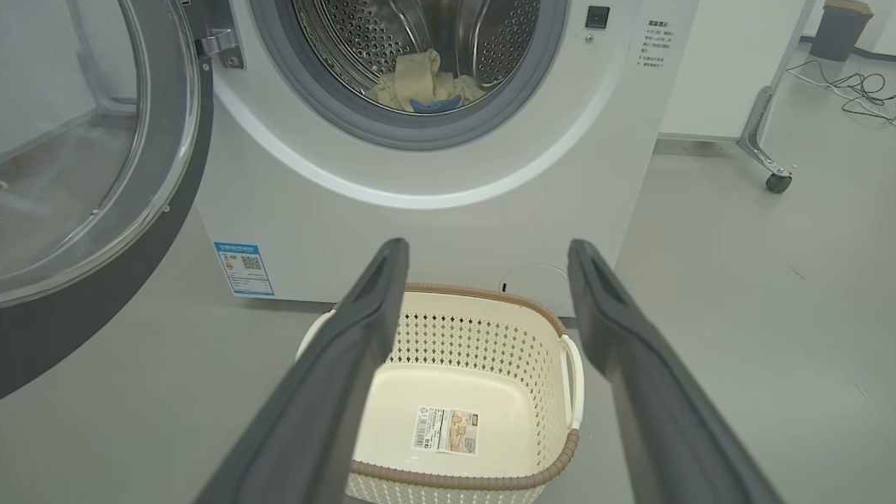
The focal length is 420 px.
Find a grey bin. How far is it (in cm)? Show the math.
Location: (843, 28)
Opposite edges: (820, 23), (859, 36)
Apparent size = sqrt((859 - 820)^2 + (36 - 23)^2) = 41 px
Actual size ≈ 25.2 cm
Distance = focal length * actual size / apparent size = 420 * 25.2 / 41 = 258.1 cm
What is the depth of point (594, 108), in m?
0.467
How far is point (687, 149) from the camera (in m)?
1.298
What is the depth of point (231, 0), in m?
0.417
